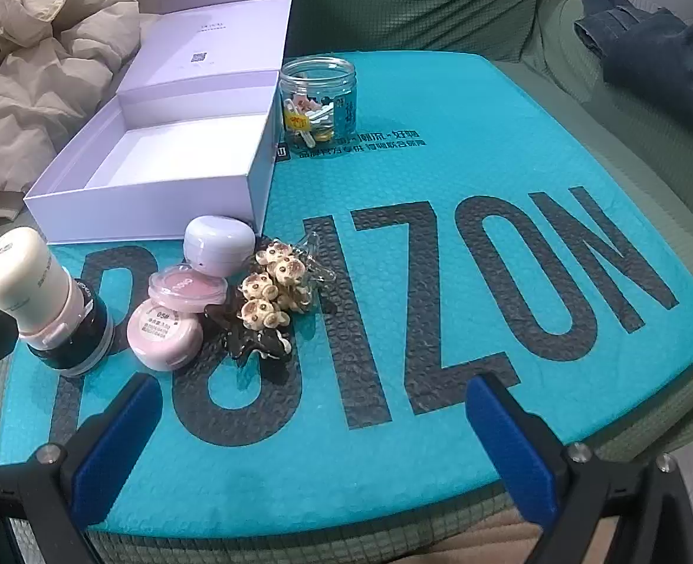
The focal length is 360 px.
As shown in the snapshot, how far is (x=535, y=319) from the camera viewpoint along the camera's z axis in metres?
0.24

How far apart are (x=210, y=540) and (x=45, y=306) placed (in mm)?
162

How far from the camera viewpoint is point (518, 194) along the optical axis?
0.32m

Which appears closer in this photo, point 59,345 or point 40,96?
point 59,345

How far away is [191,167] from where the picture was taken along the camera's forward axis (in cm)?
33.2

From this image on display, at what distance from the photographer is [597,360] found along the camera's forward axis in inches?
8.33

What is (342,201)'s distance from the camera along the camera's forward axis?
306mm

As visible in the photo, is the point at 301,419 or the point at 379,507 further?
the point at 301,419

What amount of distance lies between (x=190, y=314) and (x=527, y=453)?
200mm

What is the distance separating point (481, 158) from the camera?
35.4 centimetres

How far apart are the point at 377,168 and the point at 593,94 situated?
1.808ft

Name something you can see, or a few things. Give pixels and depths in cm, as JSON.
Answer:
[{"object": "teal mailer", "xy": [434, 143], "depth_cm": 36.8}]

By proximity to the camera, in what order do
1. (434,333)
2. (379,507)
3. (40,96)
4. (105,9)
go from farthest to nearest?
(105,9)
(40,96)
(434,333)
(379,507)

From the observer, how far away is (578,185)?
337mm

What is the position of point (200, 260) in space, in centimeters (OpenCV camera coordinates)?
(-9.6, -1.4, 22.5)

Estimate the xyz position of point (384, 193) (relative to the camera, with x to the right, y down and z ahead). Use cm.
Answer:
(3.4, -7.8, 31.3)

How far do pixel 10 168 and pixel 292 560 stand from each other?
0.48 meters

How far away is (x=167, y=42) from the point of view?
39.0 cm
